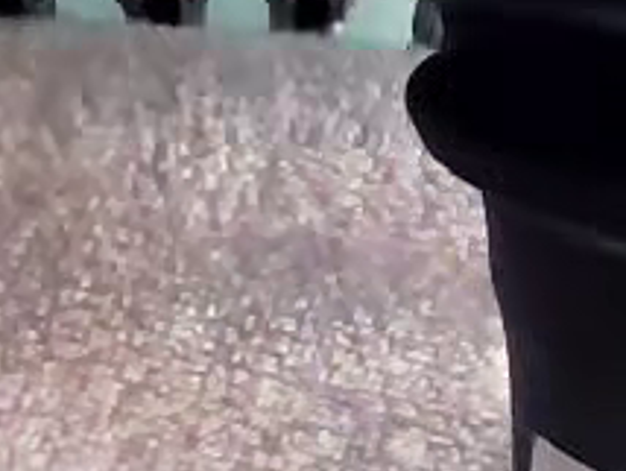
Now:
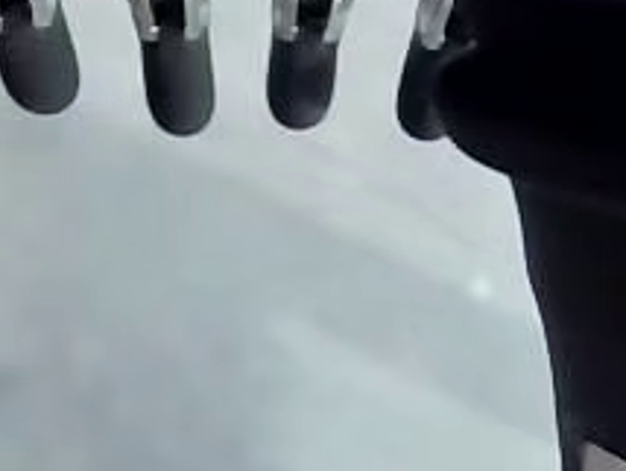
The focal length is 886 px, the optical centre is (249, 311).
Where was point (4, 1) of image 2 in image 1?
on the gripper
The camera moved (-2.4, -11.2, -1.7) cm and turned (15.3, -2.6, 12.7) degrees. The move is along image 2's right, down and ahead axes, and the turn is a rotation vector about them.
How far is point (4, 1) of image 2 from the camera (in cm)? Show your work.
Same point in image 1: it moves with the camera, so can't triangulate
Estimated depth ≈ 15.2 cm
